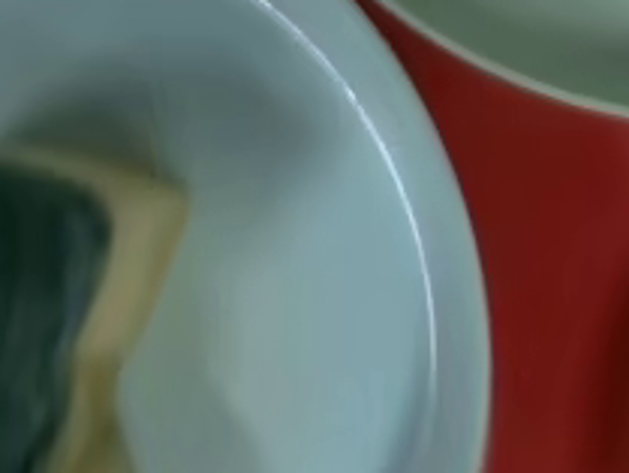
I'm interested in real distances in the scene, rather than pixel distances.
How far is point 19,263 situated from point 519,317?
9.0cm

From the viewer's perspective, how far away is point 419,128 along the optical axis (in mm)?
165

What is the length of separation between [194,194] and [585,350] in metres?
0.081

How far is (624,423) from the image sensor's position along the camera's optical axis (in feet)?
0.580

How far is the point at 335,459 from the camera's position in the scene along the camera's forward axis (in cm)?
19.0

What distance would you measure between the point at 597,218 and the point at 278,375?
2.66 inches

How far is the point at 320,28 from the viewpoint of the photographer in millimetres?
173

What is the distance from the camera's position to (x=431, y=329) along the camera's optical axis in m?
0.180

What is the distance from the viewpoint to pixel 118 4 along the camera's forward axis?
7.66 inches

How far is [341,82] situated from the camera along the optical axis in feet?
0.584

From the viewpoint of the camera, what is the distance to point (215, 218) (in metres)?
0.194

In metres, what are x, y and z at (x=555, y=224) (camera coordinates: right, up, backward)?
(0.044, 0.002, -0.178)

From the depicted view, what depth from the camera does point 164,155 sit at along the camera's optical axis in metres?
0.196

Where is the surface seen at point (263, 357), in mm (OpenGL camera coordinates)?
(-10, -24, -193)

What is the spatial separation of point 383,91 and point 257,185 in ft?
0.115

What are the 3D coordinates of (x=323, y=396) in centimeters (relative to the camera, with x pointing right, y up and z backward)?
(0.2, -3.1, -19.0)

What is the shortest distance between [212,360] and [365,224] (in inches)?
1.66

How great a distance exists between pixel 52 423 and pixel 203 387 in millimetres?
31
